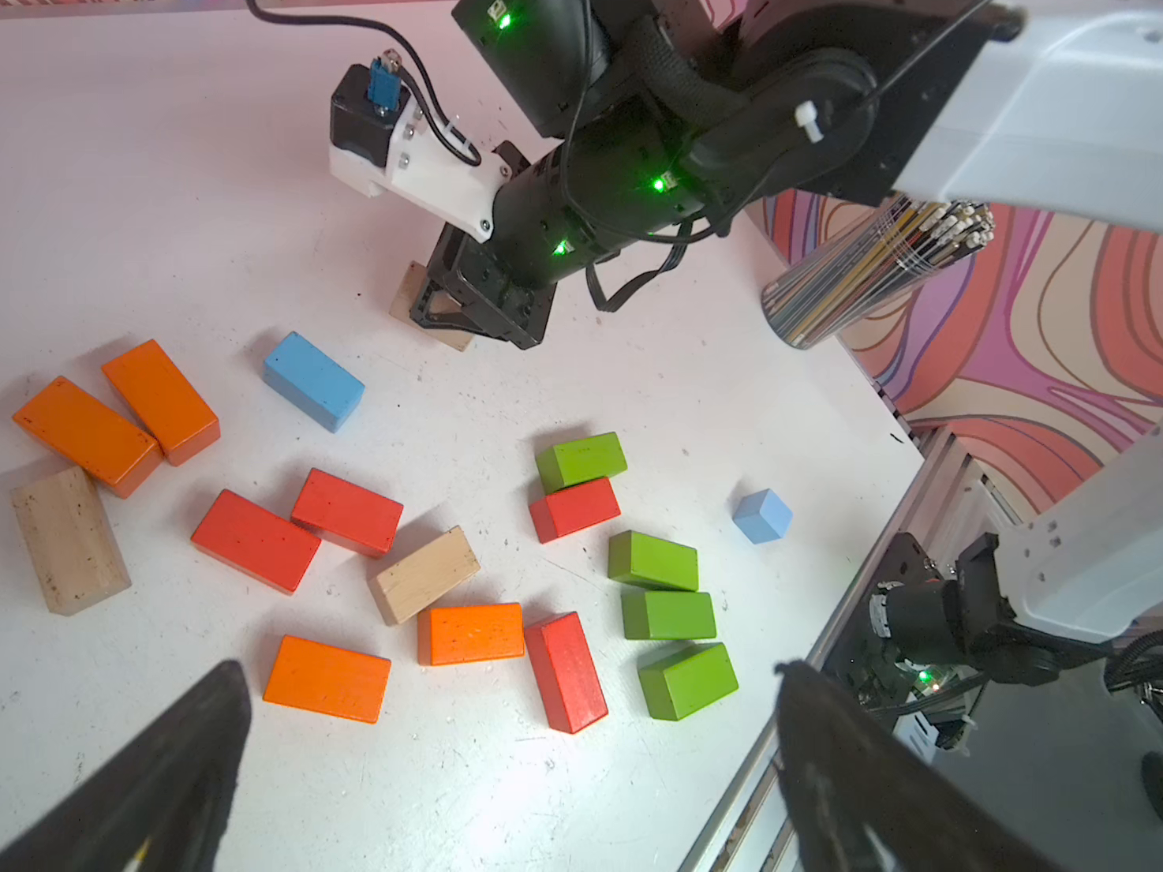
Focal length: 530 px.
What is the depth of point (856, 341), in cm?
70.1
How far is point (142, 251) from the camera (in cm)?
34.8
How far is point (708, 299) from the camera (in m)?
0.57
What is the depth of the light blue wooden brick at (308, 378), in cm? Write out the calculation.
Physical span ≈ 6.1 cm
Edge pixels: (273, 351), (351, 412)
Span in the image = √((351 − 273)² + (412 − 351)²) = 99 px
Distance from the camera = focal length × physical span ÷ span in the image = 530 × 6.1 ÷ 99 = 32.7 cm
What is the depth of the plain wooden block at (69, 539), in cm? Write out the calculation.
Physical span ≈ 6.2 cm
Edge pixels: (47, 478), (93, 604)
Span in the image = √((93 − 47)² + (604 − 478)²) = 134 px
Distance from the camera = focal length × physical span ÷ span in the image = 530 × 6.2 ÷ 134 = 24.5 cm
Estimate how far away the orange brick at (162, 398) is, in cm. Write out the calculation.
Physical span ≈ 6.5 cm
Edge pixels: (129, 352), (200, 450)
Span in the image = √((200 − 129)² + (450 − 352)²) = 121 px
Distance from the camera = focal length × physical span ÷ span in the image = 530 × 6.5 ÷ 121 = 28.5 cm
